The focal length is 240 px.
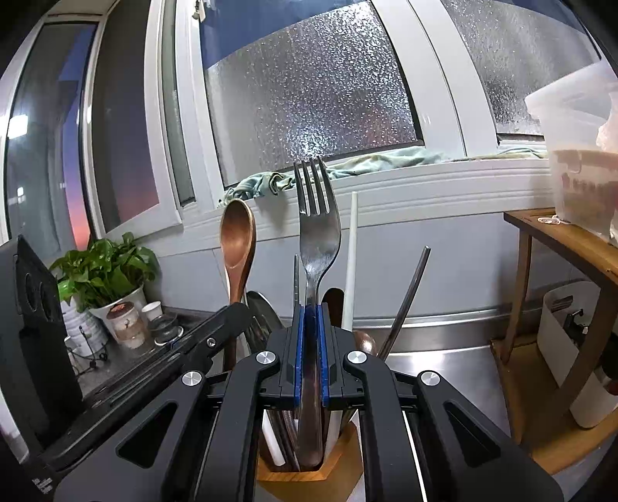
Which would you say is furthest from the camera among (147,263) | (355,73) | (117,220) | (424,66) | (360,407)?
(117,220)

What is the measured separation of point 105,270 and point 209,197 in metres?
0.326

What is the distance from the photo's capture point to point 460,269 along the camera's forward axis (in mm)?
262

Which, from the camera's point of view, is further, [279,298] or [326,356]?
[279,298]

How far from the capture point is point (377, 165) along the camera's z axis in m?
0.267

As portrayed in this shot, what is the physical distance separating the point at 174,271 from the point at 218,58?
1.512 ft

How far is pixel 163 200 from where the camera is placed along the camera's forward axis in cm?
40.4

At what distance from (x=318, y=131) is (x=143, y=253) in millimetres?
470

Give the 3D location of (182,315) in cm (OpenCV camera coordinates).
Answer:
(-29.9, 14.7, 49.3)

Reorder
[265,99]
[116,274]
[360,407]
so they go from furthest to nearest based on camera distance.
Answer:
[116,274]
[265,99]
[360,407]

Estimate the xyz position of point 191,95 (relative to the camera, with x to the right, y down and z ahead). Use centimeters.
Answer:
(-21.2, -28.7, 32.1)

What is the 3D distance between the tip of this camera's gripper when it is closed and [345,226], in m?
0.191

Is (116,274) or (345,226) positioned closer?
(345,226)

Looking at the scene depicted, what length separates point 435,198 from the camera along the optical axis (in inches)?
9.75

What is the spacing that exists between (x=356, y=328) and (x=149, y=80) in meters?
0.638

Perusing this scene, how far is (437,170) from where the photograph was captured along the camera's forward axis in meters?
0.236

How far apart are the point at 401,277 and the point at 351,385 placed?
0.252 m

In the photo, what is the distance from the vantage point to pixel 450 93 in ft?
0.727

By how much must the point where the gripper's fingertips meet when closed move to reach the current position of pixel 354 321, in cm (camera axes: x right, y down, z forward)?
(6.7, 6.4, 21.0)

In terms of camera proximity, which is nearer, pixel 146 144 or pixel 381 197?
pixel 381 197

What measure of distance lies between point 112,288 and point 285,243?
1.471ft

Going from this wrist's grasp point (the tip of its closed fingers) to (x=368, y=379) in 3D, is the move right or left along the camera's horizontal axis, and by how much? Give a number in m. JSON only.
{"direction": "right", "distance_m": 0.018}

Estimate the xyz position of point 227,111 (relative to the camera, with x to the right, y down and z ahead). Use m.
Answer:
(-0.143, -0.252, 0.348)

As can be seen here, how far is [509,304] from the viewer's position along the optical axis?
0.804 feet

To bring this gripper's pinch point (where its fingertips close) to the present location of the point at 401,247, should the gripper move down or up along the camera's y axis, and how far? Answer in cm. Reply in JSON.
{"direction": "up", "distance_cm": 4.5}

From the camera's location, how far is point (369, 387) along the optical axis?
0.063 m

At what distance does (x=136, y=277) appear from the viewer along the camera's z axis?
46.4 centimetres
